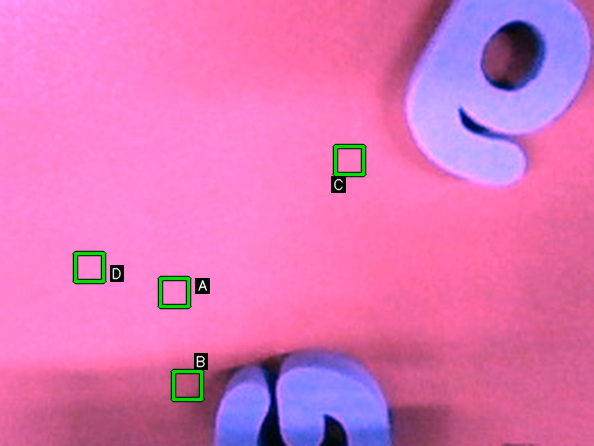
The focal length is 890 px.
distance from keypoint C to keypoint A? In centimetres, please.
4.0cm
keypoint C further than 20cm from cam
no
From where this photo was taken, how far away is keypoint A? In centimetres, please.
16.2cm
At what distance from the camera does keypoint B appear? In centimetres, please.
16.7cm
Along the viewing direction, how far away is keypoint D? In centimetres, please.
16.1cm
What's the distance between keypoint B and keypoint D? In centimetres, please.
2.9cm
